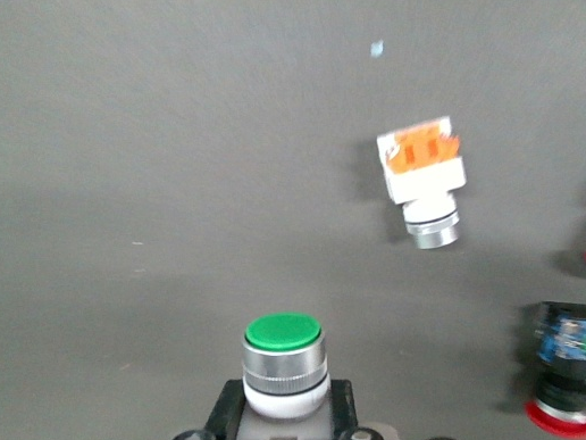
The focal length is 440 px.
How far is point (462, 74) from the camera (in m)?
0.234
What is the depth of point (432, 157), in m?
0.219
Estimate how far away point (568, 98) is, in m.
0.236
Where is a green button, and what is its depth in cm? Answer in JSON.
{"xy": [282, 332], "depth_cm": 14.2}
